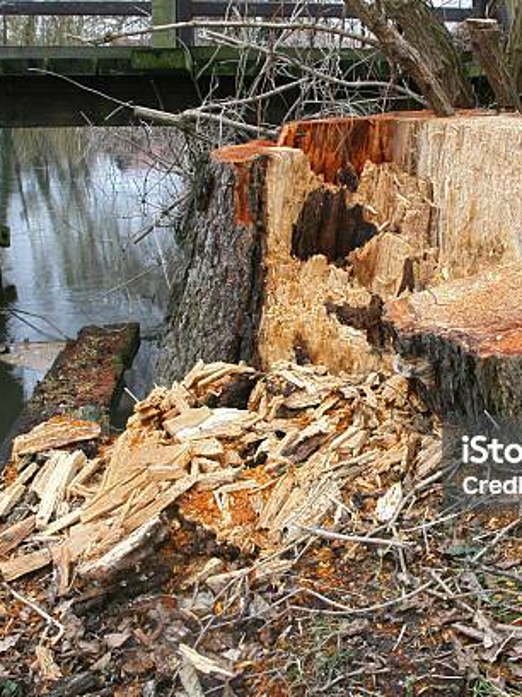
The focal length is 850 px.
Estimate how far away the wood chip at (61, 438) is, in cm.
321.5
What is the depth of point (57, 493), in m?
2.87
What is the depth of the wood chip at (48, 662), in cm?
216.0
